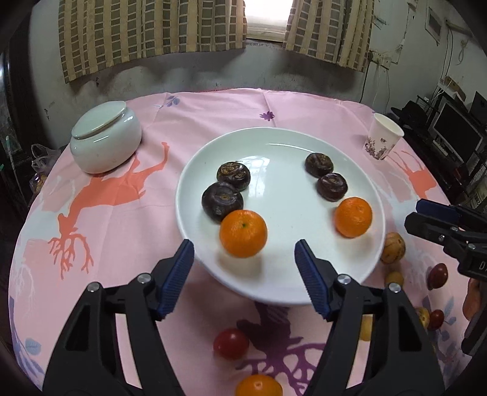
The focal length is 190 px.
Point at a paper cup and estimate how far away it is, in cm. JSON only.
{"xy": [384, 132], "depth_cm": 25.3}
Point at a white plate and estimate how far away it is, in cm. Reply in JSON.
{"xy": [281, 193], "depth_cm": 23.5}
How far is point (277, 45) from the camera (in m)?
0.671
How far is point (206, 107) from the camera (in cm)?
36.7
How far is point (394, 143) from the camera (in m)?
0.257
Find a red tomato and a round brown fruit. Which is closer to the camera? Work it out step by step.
Red tomato: pixel (230, 344), depth ~ 11.2 cm
Round brown fruit: pixel (236, 174), depth ~ 22.2 cm
Comparison: 11.2 < 22.2
Answer: red tomato
